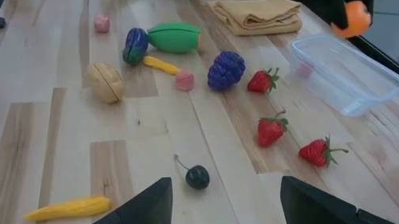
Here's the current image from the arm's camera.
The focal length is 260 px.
**Question:** Where does the cherry near (197, 176) sit laterally compared with the fingertips?
**Answer:** left by 0.016 m

**Question:** Would a 0.092 m advance of the TCP along its approach vector fall short of the cherry near (197, 176)? True or false?
**Answer:** true

